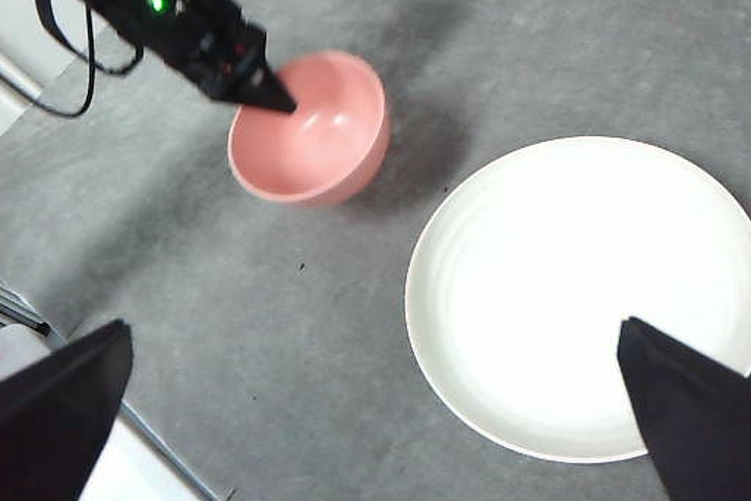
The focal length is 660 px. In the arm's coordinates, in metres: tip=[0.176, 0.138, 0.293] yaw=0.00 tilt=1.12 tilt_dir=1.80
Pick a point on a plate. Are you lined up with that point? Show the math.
Plate: at (590, 295)
Going straight down, the gripper lands: below the picture
Gap right in the picture: about 0.019 m
Gap up in the picture: about 0.147 m
Picture right, in the arm's axes = (cos(yaw), sin(yaw)) = (cos(0.00), sin(0.00)) = (1.000, 0.000)
Picture up, in the arm's axes = (-sin(yaw), cos(yaw)) = (0.000, 1.000)
Move = gap right * picture right + gap up * picture up = 0.019 * (1.000, 0.000) + 0.147 * (0.000, 1.000) = (0.019, 0.147) m
New position = tip + move = (0.176, 0.138) + (0.019, 0.147) = (0.195, 0.285) m
Length of the move = sqrt(0.019^2 + 0.147^2) = 0.148 m
Lined up (within 0.02 m)? 0.148 >= 0.02, so no
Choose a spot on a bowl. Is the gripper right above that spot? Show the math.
Bowl: at (308, 129)
Going straight down, the gripper lands: below the picture
Gap right in the picture: about -0.162 m
Gap up in the picture: about 0.317 m
Picture right, in the arm's axes = (cos(yaw), sin(yaw)) = (cos(0.00), sin(0.00)) = (1.000, 0.000)
Picture up, in the arm's axes = (-sin(yaw), cos(yaw)) = (0.000, 1.000)
Move = gap right * picture right + gap up * picture up = -0.162 * (1.000, 0.000) + 0.317 * (0.000, 1.000) = (-0.162, 0.317) m
New position = tip + move = (0.176, 0.138) + (-0.162, 0.317) = (0.014, 0.455) m
Length of the move = sqrt((-0.162)^2 + 0.317^2) = 0.356 m
Lined up (within 0.02 m)? 0.356 >= 0.02, so no
